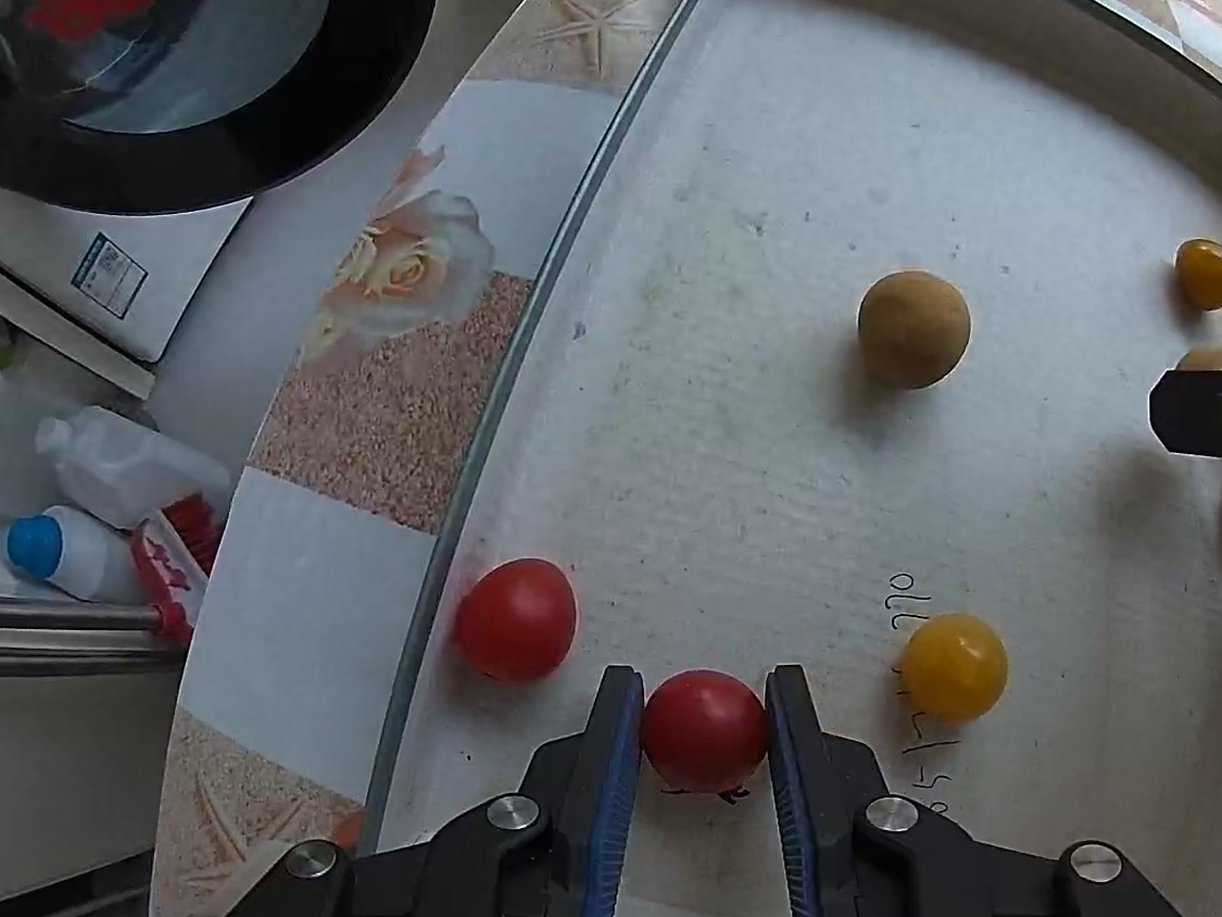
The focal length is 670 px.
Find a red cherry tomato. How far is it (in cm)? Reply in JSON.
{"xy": [514, 626], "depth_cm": 11.3}
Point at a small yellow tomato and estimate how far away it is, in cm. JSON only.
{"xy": [955, 661], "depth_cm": 12.0}
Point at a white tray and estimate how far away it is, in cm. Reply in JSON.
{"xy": [864, 97], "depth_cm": 16.4}
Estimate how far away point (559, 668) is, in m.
0.13
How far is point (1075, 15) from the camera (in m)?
0.16
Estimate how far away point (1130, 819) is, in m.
0.13
